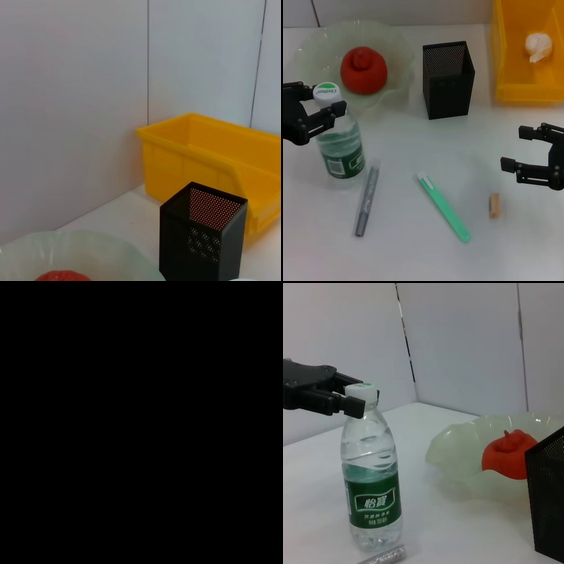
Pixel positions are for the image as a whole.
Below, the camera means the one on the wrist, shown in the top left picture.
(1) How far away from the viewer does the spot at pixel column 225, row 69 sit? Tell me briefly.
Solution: Maybe 757 millimetres.
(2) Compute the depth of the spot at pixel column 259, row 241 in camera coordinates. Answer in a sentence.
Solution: It's roughly 491 millimetres from the lens.
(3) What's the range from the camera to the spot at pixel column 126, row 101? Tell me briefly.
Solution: Approximately 558 millimetres.
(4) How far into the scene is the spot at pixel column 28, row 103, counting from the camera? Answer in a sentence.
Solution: It's roughly 437 millimetres from the lens.
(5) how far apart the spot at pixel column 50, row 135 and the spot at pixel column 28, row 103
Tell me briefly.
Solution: 54 millimetres
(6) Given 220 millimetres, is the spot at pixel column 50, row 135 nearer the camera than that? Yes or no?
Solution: no
